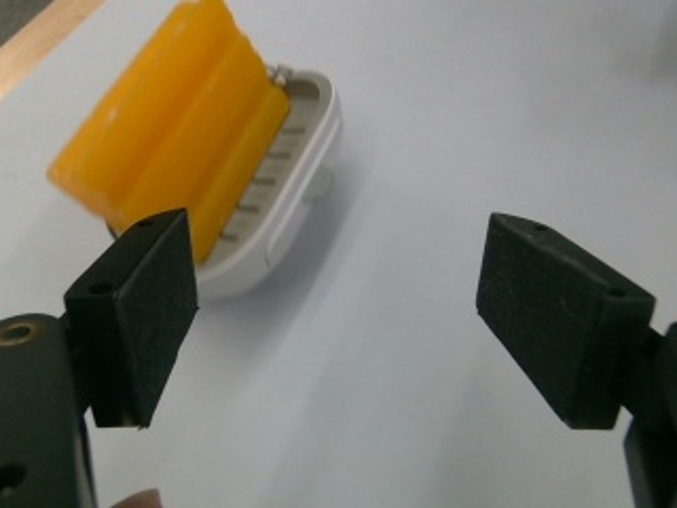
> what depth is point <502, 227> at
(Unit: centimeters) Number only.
10.2
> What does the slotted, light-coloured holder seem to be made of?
It seems to be made of plastic.
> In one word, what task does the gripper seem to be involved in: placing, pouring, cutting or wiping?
Placing
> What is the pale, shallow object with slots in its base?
A soap dish
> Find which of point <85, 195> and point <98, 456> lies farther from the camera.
point <98, 456>
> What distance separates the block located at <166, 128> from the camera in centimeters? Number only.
18.3
